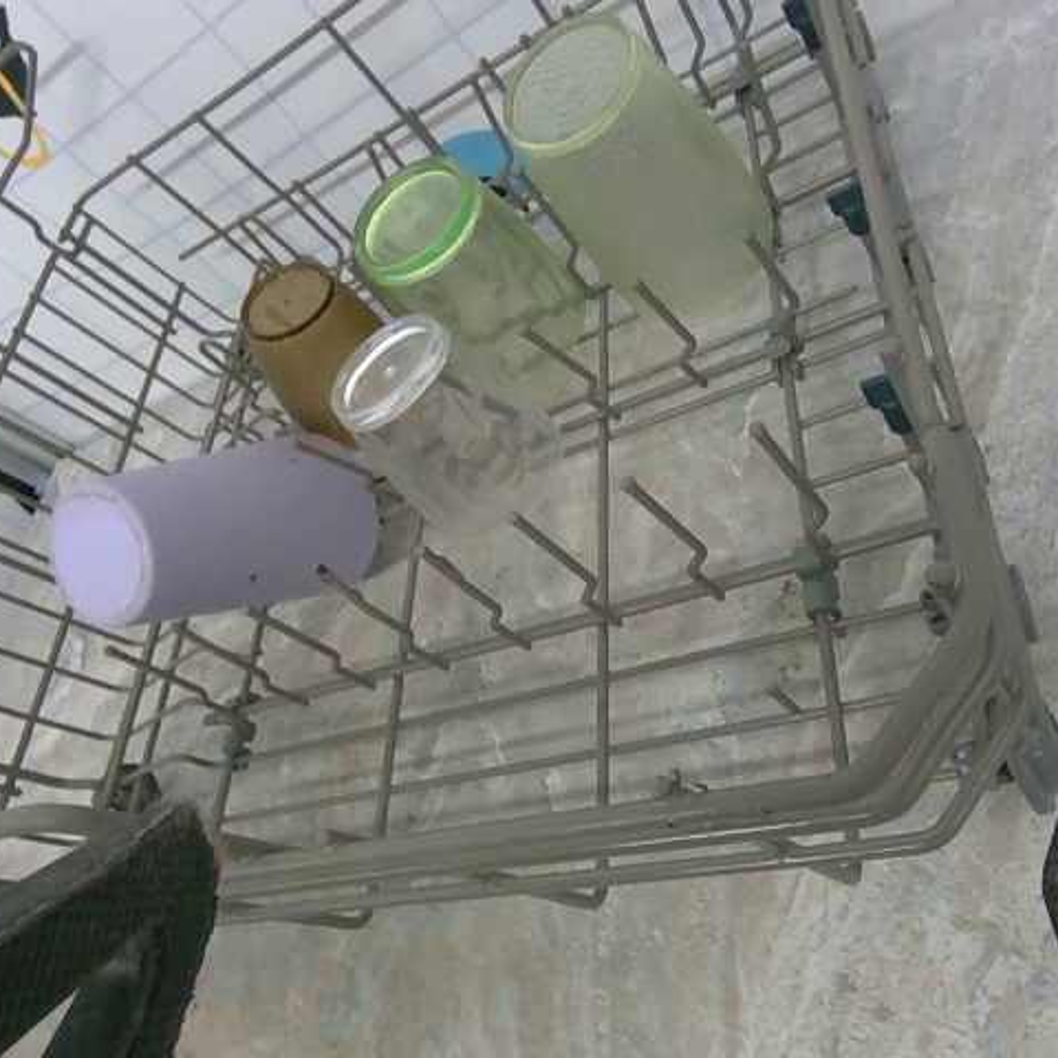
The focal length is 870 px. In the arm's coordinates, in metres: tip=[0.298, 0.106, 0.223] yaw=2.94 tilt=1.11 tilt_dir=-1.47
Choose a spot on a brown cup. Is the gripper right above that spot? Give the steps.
Brown cup: pixel (305, 320)
Going straight down, the gripper lands at: (1001, 991)
Offset right in the image ≈ -0.225 m
Offset up in the image ≈ 0.282 m
Image right, in the arm's axes = (cos(yaw), sin(yaw)) = (cos(2.94), sin(2.94)) = (-0.980, 0.200)
Image up, in the arm's axes = (-sin(yaw), cos(yaw)) = (-0.200, -0.980)
Move = offset right × image right + offset up × image up = -0.225 × (-0.980, 0.200) + 0.282 × (-0.200, -0.980) = (0.164, -0.321) m
New position = tip + move = (0.298, 0.106) + (0.164, -0.321) = (0.462, -0.215) m
Distance to move = √(0.164² + (-0.321)²) = 0.360 m
Lined up (within 0.02 m)? 0.360 ≥ 0.02, so no
